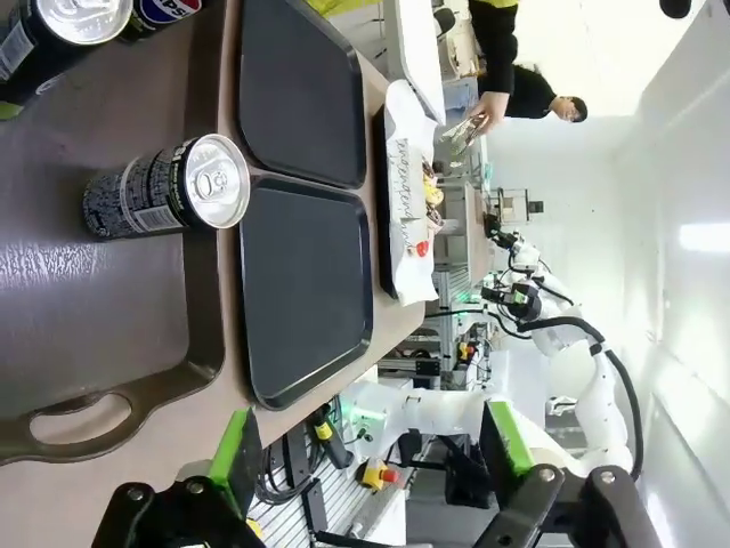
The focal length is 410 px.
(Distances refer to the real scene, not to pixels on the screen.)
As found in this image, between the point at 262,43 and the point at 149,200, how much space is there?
32.6cm

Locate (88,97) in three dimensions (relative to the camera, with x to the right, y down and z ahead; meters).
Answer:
(-0.199, -0.131, 0.231)

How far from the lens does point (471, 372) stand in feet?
9.095

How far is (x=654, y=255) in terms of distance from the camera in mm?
3375

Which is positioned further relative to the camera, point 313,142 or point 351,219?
point 351,219

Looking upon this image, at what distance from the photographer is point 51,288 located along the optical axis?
8.54 inches

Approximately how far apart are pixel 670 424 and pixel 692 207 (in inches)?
75.91

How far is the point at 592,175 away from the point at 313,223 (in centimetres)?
427.9

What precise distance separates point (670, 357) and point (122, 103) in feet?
13.580

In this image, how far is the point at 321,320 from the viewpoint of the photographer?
56.4 centimetres

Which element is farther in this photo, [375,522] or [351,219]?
[375,522]

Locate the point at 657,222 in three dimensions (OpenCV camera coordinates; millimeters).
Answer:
(2825, -552, 3263)

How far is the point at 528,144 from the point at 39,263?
4.526 metres

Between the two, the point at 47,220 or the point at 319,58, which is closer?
the point at 47,220

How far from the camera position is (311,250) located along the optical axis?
1.786 ft

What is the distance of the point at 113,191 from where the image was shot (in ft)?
0.698

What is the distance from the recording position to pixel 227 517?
3.65 inches

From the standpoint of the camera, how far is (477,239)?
2.766 meters

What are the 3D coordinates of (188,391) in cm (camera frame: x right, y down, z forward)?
(-14.3, 9.1, 30.8)

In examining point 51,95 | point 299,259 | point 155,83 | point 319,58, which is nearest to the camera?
point 51,95

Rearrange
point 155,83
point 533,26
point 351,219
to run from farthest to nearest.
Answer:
point 533,26 → point 351,219 → point 155,83

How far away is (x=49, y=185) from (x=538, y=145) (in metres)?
4.517

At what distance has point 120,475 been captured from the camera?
0.253 meters
